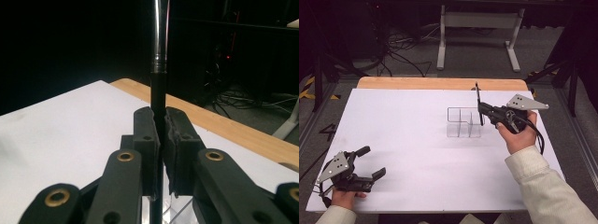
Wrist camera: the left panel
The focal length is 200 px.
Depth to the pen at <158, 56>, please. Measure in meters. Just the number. 0.082
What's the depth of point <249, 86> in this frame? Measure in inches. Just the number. 72.0
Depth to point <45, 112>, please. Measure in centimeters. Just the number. 50.4
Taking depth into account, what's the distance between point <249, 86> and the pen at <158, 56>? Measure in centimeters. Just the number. 196.8
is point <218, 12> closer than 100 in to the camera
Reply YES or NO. YES
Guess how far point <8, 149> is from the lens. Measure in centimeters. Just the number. 38.7
